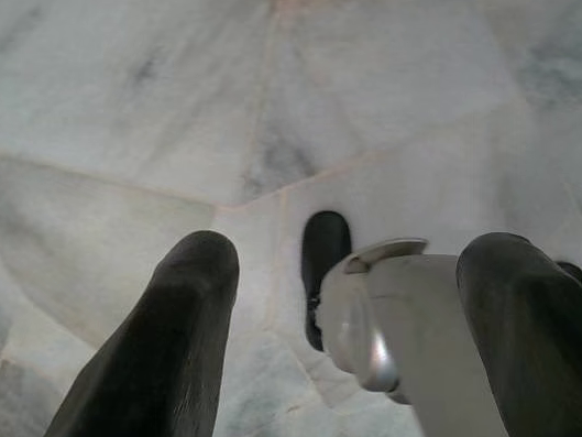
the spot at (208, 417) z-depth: 3.0 inches
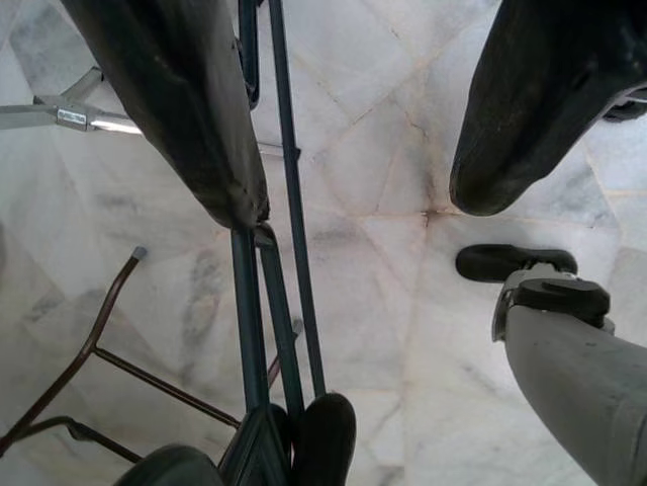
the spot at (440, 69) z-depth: 25.6 inches
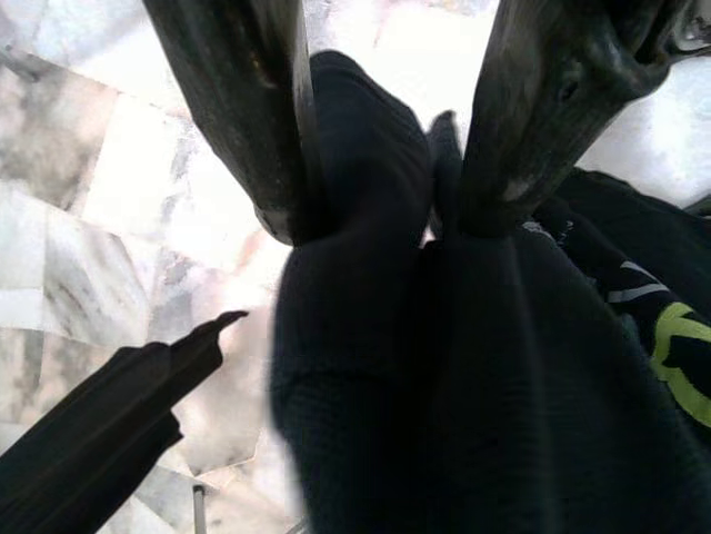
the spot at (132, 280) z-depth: 40.5 inches
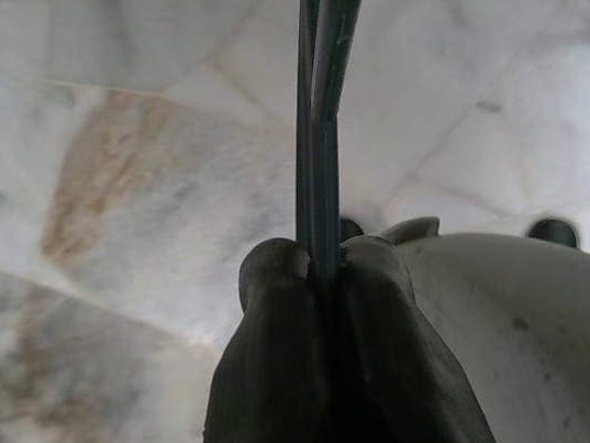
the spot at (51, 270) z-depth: 25.3 inches
